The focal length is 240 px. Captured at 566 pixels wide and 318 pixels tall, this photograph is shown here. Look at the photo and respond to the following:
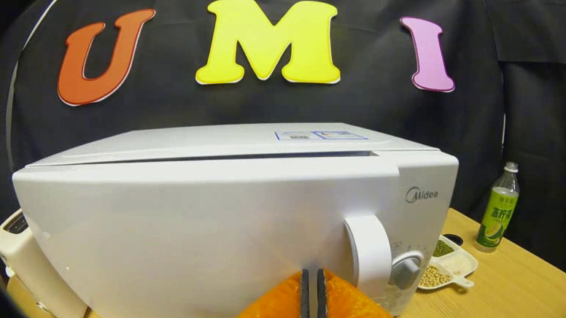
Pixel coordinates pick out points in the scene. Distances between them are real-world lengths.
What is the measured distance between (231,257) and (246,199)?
0.150 ft

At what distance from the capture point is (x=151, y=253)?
4.86 inches

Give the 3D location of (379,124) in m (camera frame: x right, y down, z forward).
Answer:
(0.241, -0.103, 0.547)

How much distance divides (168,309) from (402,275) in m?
0.199

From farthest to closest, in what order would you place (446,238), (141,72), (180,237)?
(141,72), (446,238), (180,237)

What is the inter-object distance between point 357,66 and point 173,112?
0.454 m

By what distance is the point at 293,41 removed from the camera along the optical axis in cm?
49.6

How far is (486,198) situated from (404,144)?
0.827m

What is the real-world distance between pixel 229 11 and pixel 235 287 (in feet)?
2.010

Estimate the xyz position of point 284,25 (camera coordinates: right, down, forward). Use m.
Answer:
(-0.012, -0.370, 0.486)

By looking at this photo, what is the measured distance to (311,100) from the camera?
524 millimetres

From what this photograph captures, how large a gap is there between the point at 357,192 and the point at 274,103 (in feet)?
1.394

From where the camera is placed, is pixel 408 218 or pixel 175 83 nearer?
pixel 408 218

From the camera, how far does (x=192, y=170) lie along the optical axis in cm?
11.9

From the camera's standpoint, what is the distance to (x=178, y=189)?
116 mm

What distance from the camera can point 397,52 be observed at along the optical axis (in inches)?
20.53

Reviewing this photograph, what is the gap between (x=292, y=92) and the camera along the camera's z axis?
20.33 inches

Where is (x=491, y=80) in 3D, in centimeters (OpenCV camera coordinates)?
(73.9, -35.3, 54.8)

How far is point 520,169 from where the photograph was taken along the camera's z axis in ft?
1.521

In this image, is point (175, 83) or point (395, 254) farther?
point (175, 83)

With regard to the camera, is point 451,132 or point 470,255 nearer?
point 470,255

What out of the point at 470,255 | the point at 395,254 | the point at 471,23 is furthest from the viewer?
the point at 471,23

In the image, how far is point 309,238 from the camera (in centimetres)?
13.1
